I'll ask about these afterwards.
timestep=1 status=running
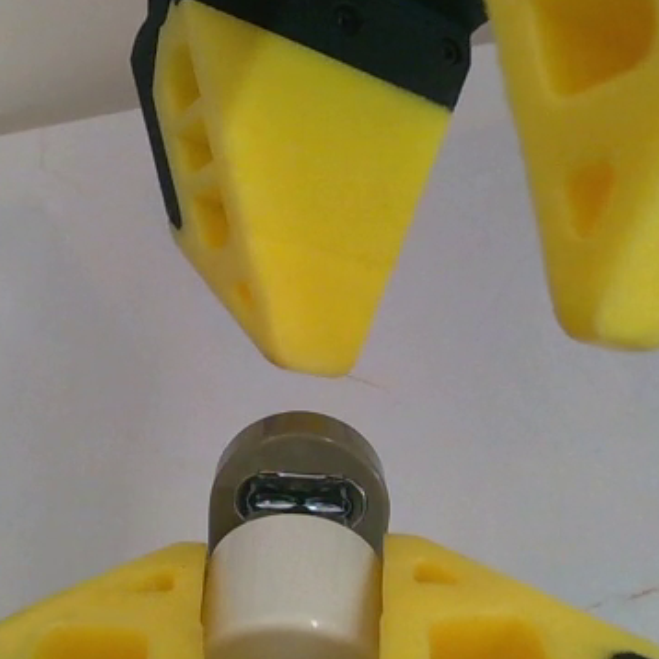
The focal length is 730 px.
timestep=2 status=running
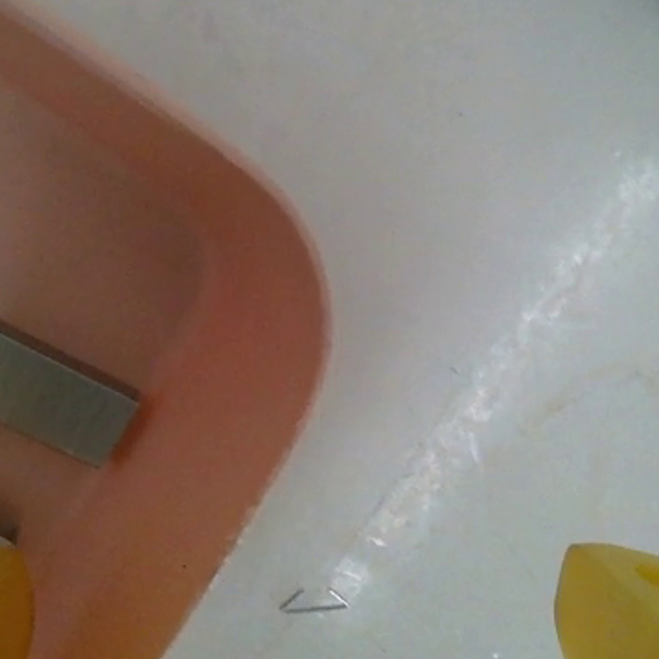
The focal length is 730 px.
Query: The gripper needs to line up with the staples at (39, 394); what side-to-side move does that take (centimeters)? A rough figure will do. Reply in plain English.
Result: The left-right offset of the staples at (39, 394) with respect to the end effector is 4 cm to the left.
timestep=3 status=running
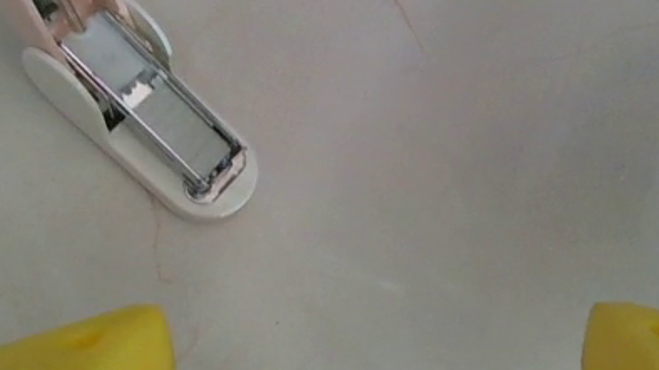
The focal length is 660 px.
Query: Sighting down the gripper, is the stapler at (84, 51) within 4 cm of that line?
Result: nope
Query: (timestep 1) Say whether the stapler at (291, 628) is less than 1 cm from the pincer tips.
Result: nope
